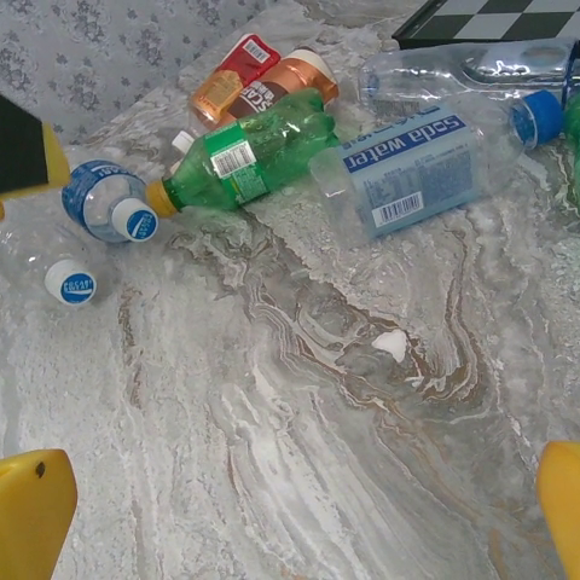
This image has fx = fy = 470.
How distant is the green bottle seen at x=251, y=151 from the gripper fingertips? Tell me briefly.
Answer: roughly 30 cm
